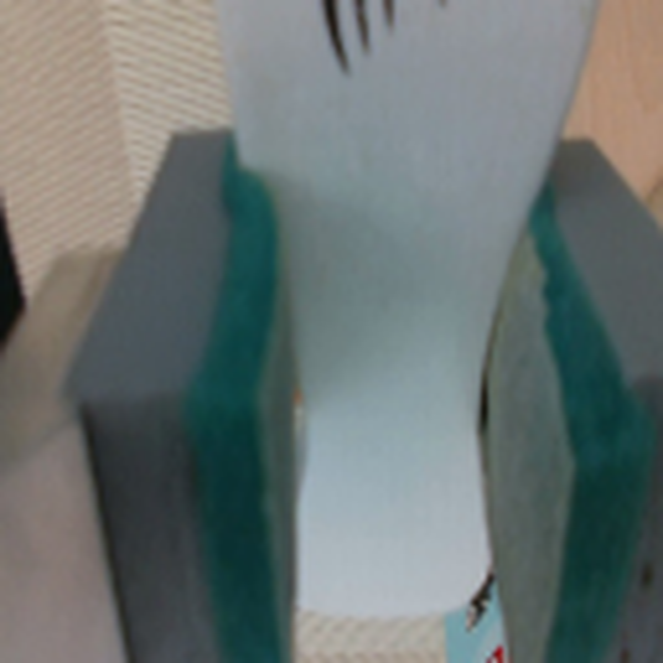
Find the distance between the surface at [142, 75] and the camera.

186 millimetres

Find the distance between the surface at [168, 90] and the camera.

187 millimetres

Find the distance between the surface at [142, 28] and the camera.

181 millimetres

